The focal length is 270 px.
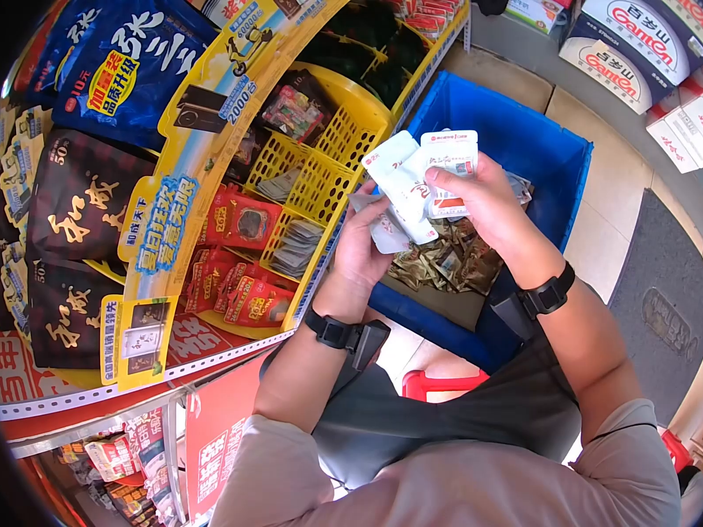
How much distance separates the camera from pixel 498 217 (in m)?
0.251

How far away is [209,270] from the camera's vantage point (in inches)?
21.84

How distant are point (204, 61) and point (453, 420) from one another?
0.561m

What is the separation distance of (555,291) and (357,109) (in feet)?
1.957

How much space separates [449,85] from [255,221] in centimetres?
58.7

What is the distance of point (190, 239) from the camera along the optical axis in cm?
28.2

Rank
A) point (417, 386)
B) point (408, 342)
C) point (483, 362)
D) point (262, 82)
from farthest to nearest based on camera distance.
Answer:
point (408, 342) → point (417, 386) → point (483, 362) → point (262, 82)

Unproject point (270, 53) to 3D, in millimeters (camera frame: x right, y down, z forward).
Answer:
(-100, -239, 231)

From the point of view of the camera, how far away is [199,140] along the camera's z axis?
8.86 inches

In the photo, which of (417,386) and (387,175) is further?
(417,386)

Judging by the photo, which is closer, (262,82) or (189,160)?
(189,160)

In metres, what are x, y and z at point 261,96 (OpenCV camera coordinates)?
(-0.111, -0.196, 0.263)

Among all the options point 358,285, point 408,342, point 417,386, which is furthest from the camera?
point 408,342

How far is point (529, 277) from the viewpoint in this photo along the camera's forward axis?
0.831 ft

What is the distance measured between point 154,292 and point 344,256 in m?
0.245

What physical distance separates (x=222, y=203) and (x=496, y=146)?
30.12 inches

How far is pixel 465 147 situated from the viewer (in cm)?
28.3

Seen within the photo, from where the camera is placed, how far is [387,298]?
68.1cm

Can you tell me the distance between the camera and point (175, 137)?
19.6 centimetres

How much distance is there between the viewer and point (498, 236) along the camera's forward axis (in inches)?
10.30

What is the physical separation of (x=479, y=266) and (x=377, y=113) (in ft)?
1.746

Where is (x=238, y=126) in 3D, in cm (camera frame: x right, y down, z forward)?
(-13.3, -15.4, 26.3)

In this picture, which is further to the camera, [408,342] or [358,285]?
[408,342]
